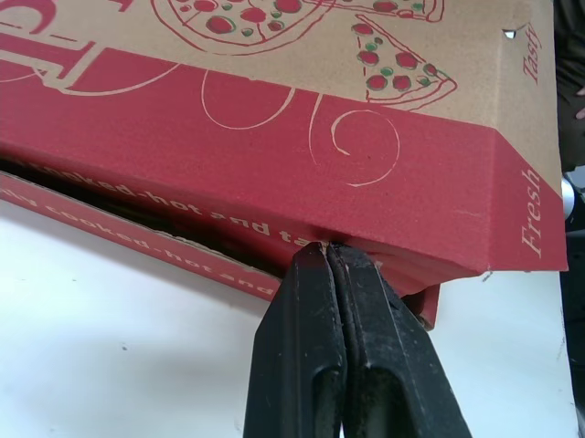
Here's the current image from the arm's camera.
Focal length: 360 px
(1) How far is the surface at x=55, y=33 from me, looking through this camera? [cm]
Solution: Roughly 13.3 cm
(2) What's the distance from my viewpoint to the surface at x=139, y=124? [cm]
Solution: Roughly 11.1 cm
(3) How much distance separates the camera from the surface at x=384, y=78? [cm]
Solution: Roughly 12.1 cm
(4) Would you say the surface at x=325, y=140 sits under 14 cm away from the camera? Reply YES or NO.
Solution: YES
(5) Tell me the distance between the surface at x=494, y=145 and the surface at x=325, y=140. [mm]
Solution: Roughly 49 mm
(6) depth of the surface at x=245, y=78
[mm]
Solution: Roughly 121 mm
